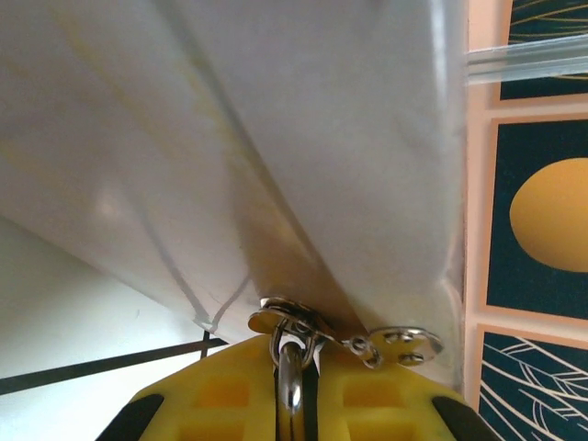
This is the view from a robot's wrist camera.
Input: Depth difference? the spot at (x=571, y=43) vs. the spot at (x=380, y=310). Use a full sentence.
Output: Relative to the spot at (x=380, y=310), the spot at (x=571, y=43) is further back by 49.4 cm.
Input: Given the spot at (x=446, y=158) and the metal hasp at (x=289, y=322), return the one farther from the camera. Use a full sentence.
Output: Of the spot at (x=446, y=158) and the metal hasp at (x=289, y=322), the one farther from the camera is the metal hasp at (x=289, y=322).
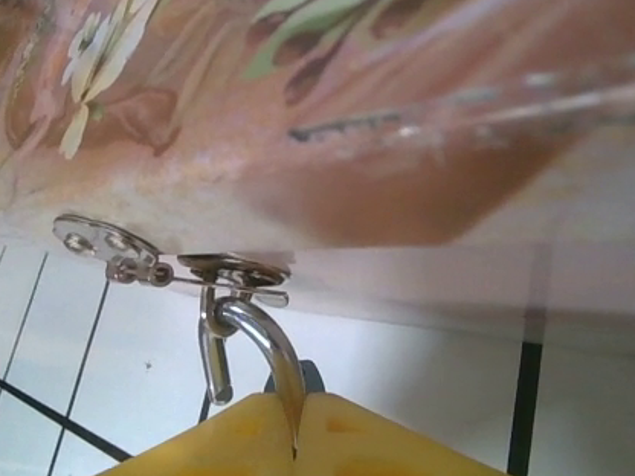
Input: Given the pink illustrated tin box at (x=405, y=17) and the hasp at (x=229, y=273), return the one farther from the camera. Use a full sentence.
Output: Of the pink illustrated tin box at (x=405, y=17) and the hasp at (x=229, y=273), the one farther from the camera is the hasp.
